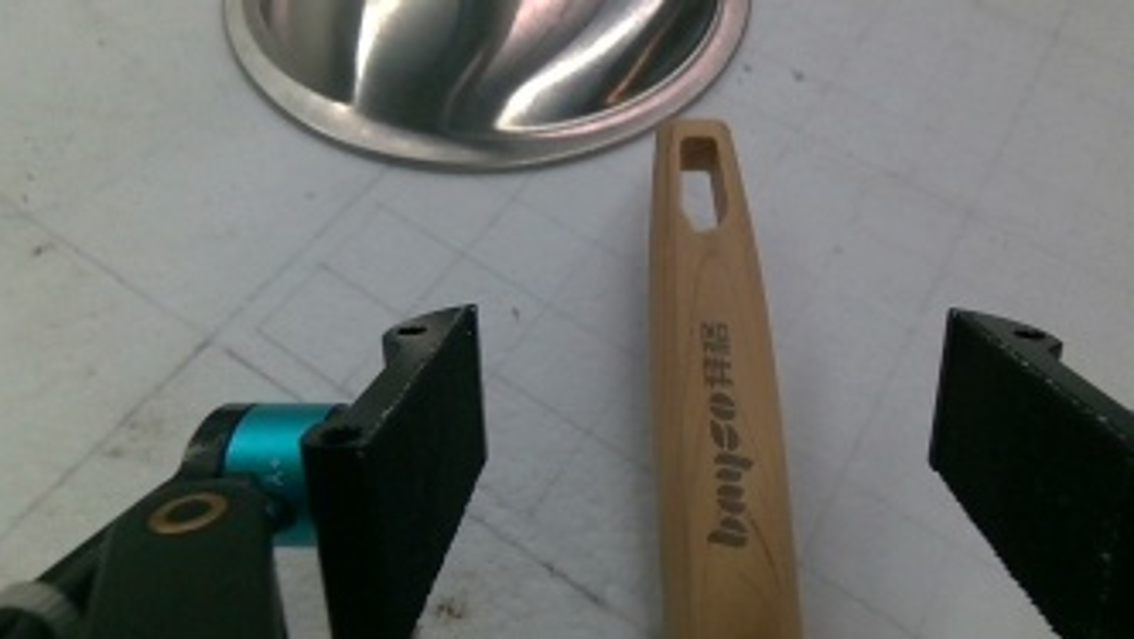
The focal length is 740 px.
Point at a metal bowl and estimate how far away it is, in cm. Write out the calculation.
Position in the image: (490, 39)
Opposite edges: (230, 39), (739, 39)
Apparent size = 739 - 230 = 509 px
Physical size ≈ 13.8 cm
Distance = focal length × physical size / apparent size = 740 × 13.8 / 509 = 20.1 cm
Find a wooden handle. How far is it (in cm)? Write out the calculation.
Position in the image: (725, 541)
Opposite edges: (652, 431), (778, 422)
Apparent size = √((778 - 652)² + (431 - 422)²) = 126 px
Physical size ≈ 2.2 cm
Distance = focal length × physical size / apparent size = 740 × 2.2 / 126 = 12.9 cm
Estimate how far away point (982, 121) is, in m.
0.201
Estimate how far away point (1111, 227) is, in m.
0.185
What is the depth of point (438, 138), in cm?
18.3
